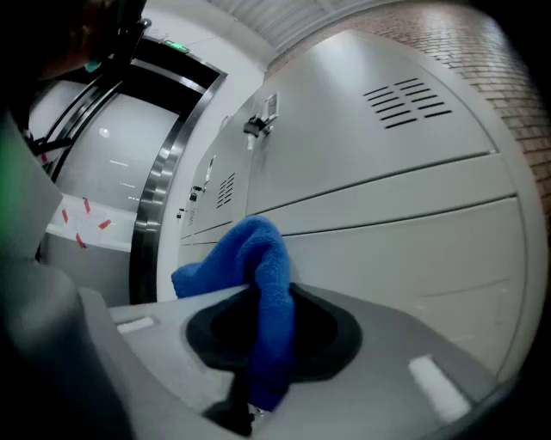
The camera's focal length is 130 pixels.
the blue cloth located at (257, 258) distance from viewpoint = 0.101 meters
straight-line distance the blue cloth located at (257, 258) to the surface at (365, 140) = 0.135 meters
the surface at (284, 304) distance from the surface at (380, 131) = 0.159 meters
